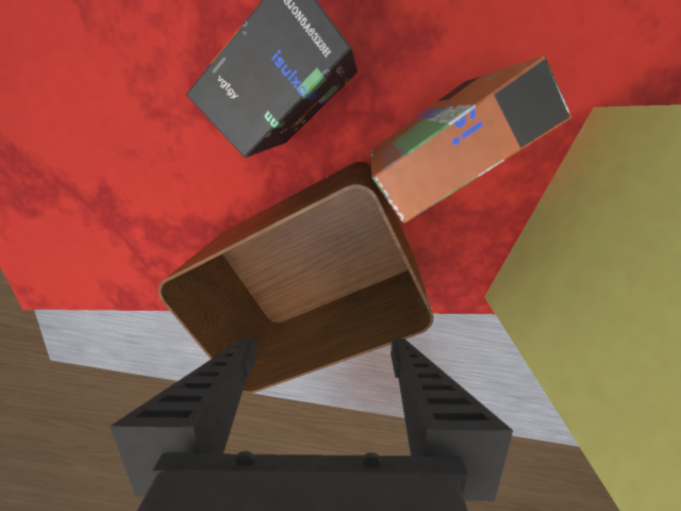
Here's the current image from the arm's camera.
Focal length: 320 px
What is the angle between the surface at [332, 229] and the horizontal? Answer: 0°
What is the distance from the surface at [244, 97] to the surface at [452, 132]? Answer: 8.3 centimetres
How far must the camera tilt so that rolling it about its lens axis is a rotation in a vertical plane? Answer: 65°
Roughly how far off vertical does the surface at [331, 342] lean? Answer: 0°
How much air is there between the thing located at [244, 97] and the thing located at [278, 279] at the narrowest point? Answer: 3.2 centimetres
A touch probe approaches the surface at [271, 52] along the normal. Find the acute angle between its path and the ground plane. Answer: 90°
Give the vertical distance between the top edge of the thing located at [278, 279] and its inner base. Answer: 7.4 centimetres
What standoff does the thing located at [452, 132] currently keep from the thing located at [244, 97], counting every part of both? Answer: 4.0 centimetres
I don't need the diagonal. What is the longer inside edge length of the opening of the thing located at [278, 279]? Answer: 13.0 centimetres
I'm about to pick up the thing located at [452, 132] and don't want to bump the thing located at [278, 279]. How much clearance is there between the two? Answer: 0.5 centimetres
